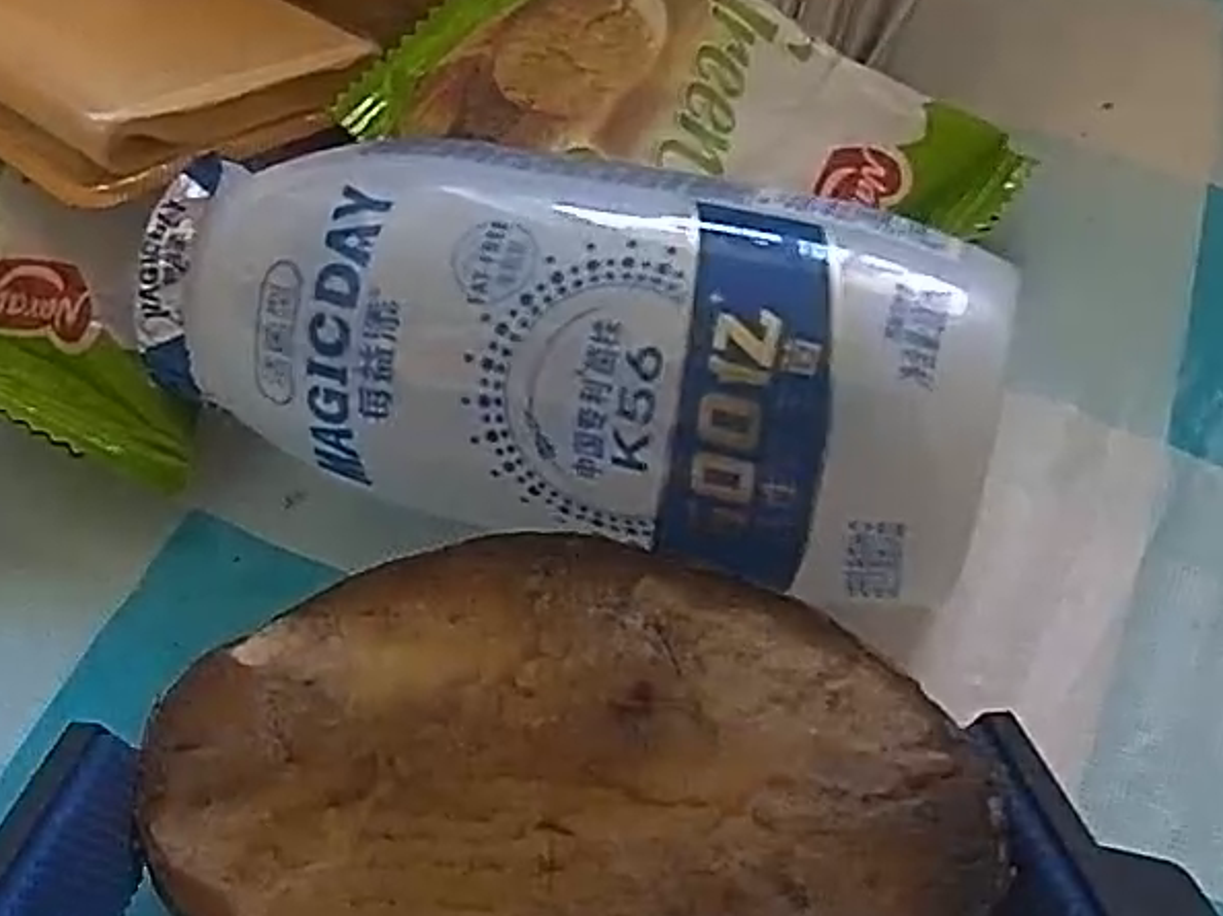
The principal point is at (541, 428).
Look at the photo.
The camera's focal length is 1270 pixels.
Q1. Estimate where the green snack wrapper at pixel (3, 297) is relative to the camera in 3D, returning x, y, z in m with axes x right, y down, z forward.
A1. (-0.071, -0.014, 0.152)

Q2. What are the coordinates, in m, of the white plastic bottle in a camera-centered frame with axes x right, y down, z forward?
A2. (0.016, -0.003, 0.114)

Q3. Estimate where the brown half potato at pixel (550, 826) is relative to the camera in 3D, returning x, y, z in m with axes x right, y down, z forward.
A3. (0.000, 0.035, 0.104)

